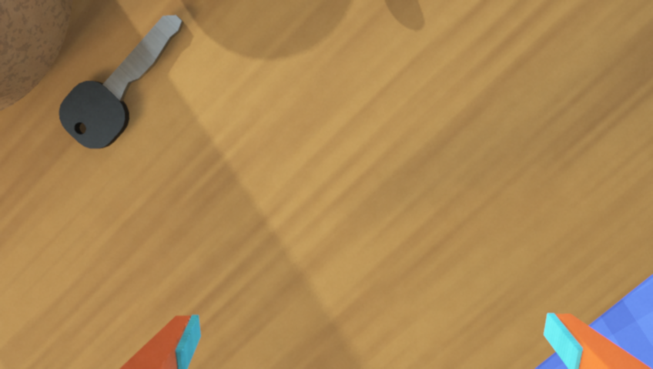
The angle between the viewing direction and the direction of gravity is 9 deg.
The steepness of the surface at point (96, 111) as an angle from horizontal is 0 deg.
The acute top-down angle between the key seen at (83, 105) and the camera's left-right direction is 45 deg.
